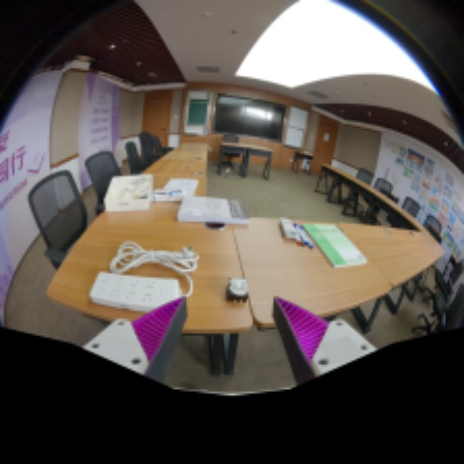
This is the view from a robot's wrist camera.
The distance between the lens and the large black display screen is 473 cm.
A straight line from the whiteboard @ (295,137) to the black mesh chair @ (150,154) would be 494 cm long.
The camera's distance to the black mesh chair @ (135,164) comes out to 182 cm.
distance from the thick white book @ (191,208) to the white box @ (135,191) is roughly 28 cm
